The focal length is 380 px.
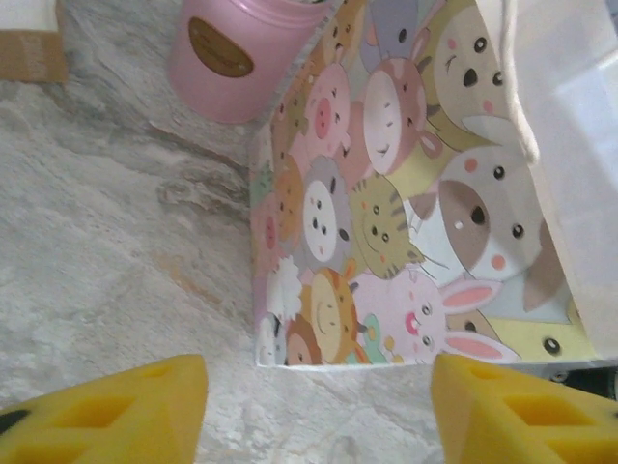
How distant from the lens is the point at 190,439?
0.275 feet

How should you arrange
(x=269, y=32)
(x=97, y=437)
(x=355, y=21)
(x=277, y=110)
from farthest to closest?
(x=277, y=110), (x=269, y=32), (x=355, y=21), (x=97, y=437)

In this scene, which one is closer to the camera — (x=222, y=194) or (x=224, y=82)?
(x=224, y=82)

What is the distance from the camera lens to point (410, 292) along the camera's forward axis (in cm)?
16.6

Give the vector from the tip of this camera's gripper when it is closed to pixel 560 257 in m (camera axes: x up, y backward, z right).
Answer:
(0.028, -0.018, 0.071)

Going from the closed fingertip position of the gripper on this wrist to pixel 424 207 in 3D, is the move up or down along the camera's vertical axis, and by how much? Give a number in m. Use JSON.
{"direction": "up", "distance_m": 0.046}

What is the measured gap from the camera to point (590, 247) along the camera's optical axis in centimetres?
20.3

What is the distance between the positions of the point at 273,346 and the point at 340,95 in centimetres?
19.2

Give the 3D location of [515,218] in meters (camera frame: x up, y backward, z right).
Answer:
(0.004, -0.123, 0.066)

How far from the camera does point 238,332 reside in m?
0.328

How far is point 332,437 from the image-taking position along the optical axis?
1.119ft

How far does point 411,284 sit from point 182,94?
297 millimetres

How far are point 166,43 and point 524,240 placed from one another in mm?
382

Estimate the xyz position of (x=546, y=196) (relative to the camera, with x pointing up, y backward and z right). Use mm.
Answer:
(11, -114, 71)

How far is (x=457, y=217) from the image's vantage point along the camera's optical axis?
0.469ft

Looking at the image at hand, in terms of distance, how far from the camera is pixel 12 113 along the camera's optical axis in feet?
0.955

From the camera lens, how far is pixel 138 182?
323 millimetres

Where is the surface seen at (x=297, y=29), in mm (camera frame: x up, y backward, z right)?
(150, -278, -12)

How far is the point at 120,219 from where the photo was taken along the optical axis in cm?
30.8

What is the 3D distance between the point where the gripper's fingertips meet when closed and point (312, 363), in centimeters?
15.9

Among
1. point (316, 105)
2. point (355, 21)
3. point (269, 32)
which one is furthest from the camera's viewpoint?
point (269, 32)

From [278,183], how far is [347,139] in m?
0.100

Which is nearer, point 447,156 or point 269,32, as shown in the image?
point 447,156

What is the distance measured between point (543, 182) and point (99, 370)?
11.73 inches

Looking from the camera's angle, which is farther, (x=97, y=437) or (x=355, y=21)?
(x=355, y=21)

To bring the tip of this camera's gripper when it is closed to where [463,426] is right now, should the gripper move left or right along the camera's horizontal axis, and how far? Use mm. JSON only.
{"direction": "right", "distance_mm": 28}

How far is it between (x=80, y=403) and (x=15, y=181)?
0.938ft
